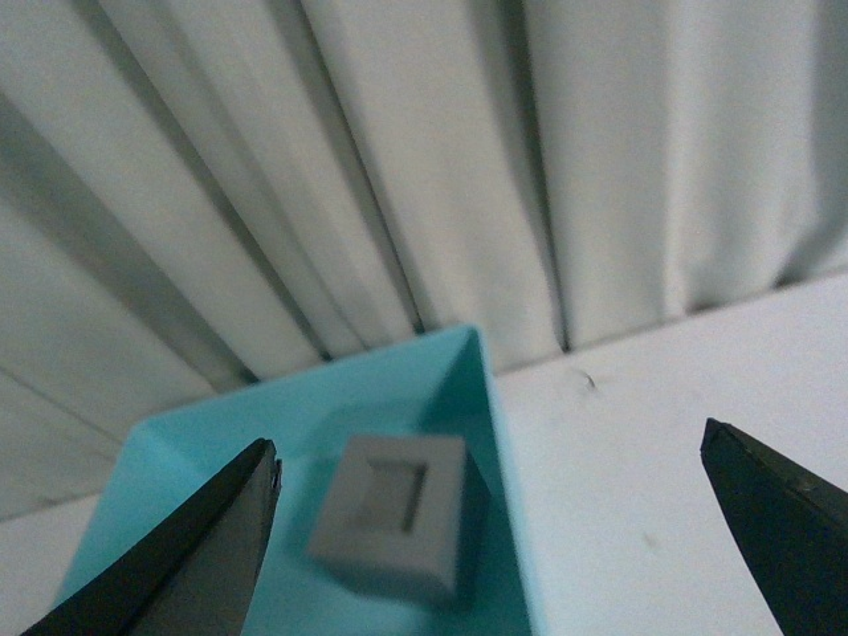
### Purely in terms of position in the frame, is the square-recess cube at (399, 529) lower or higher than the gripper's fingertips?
lower

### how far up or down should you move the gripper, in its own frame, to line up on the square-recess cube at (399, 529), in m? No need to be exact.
down by 0.20

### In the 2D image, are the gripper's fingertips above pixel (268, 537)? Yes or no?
yes

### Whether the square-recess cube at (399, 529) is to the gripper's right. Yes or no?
no

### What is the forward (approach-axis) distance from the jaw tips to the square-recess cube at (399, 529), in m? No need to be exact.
0.14

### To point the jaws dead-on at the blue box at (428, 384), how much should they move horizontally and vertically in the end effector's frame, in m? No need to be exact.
left by 0.01, then down by 0.18

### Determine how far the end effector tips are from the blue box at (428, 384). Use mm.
325

